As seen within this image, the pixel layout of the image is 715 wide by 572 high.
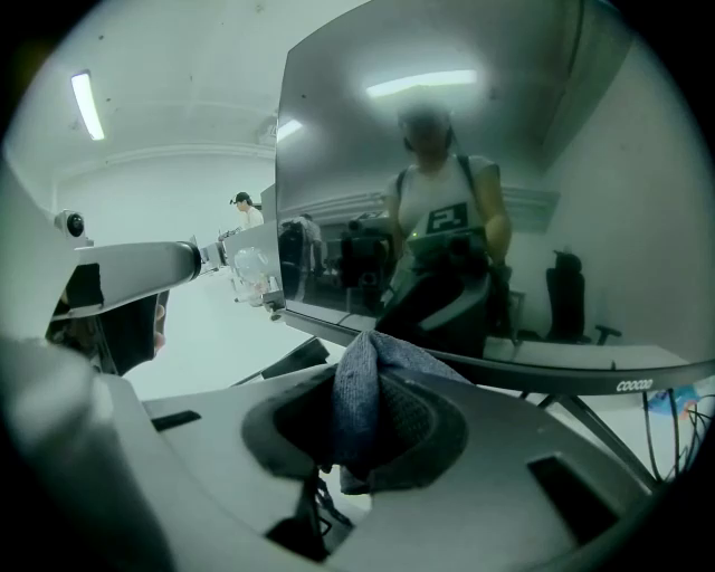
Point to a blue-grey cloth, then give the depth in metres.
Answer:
(363,391), 0.074 metres

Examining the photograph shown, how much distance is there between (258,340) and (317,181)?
0.361 m

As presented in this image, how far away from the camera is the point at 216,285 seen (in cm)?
79.1

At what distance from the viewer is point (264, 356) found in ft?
0.962

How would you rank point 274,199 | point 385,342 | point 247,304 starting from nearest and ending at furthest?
point 385,342 < point 247,304 < point 274,199

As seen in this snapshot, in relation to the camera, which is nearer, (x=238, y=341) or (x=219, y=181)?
(x=238, y=341)

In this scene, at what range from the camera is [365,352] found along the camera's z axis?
0.089m

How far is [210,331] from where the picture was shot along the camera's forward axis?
0.374m

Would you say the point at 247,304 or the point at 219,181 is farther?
the point at 219,181

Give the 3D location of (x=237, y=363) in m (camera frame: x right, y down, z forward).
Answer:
(-0.235, 0.160, 0.275)

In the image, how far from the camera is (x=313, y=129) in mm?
110

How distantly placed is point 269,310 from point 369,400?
451mm

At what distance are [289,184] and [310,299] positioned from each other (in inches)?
4.33

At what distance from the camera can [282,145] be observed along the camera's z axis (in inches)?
5.22

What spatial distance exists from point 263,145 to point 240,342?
13.695 feet

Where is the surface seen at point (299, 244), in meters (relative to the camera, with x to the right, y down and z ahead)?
(-0.051, -0.035, 0.146)

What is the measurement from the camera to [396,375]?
3.12 inches

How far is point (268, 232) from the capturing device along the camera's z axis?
52.8 cm
